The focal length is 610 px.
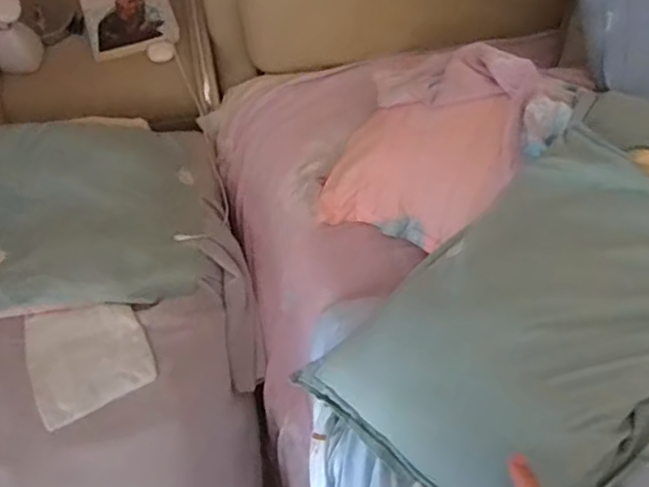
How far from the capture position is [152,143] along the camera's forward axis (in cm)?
115.0

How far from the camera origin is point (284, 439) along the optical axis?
3.606 ft

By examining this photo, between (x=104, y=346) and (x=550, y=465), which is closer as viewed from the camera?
(x=550, y=465)

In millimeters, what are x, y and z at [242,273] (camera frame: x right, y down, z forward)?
(-161, 58, 1180)

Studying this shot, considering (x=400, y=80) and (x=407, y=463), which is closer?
(x=407, y=463)

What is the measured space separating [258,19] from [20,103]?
54.2cm

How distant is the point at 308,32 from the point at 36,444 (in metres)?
0.988

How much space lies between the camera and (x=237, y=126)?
4.265 ft

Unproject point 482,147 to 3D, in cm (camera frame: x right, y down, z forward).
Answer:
(26.6, -16.2, 103.0)

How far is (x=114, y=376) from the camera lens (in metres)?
1.023

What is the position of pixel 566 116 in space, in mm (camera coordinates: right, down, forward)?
(395, -207, 997)

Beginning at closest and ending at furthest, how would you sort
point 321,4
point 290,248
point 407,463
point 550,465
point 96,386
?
point 550,465, point 407,463, point 96,386, point 290,248, point 321,4

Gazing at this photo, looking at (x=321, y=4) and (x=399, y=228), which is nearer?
(x=399, y=228)

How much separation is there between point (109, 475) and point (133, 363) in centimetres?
17.7

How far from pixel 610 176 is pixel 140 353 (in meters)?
0.777

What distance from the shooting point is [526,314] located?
29.65 inches

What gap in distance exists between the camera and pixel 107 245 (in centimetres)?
105.3

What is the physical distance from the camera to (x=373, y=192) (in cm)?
111.0

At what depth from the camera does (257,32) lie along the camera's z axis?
133.8 cm

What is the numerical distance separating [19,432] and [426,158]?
0.819 meters

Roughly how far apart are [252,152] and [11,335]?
0.574m

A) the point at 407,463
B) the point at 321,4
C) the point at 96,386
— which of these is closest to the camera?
the point at 407,463

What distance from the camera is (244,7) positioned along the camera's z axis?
130.2 centimetres
